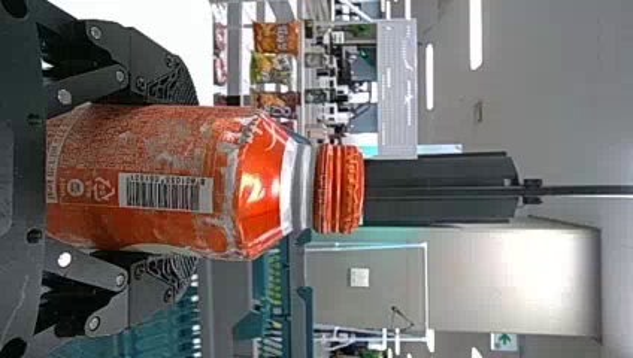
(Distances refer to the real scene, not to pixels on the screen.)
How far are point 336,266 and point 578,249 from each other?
1598mm

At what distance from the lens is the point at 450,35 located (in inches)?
203.70

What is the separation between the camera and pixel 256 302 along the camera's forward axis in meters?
0.28

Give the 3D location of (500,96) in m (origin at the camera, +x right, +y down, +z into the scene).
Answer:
(2.029, -0.900, 3.537)

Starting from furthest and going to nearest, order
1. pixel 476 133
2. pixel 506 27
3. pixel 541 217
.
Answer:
pixel 476 133
pixel 506 27
pixel 541 217

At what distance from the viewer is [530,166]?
293.2 cm

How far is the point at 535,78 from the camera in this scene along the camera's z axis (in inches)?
116.41

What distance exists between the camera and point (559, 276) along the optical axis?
6.939 ft

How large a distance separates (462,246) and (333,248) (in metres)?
0.87

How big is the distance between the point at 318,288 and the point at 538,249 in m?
1.50

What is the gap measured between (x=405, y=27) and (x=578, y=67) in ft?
5.65

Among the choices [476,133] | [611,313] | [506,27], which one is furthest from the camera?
[476,133]

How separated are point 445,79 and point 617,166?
3.64 metres

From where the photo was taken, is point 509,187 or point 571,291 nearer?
point 509,187

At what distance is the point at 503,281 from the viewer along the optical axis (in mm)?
2153

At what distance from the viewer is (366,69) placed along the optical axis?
25.351ft

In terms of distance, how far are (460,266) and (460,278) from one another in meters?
0.08

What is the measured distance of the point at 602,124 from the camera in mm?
2151

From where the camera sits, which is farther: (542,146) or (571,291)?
(542,146)

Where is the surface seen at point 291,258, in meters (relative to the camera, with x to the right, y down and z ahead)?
(-0.043, 0.141, 0.563)

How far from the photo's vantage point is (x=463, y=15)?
184.62 inches

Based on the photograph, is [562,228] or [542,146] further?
[542,146]

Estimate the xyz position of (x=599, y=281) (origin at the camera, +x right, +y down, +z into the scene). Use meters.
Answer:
(1.839, 0.674, 2.083)
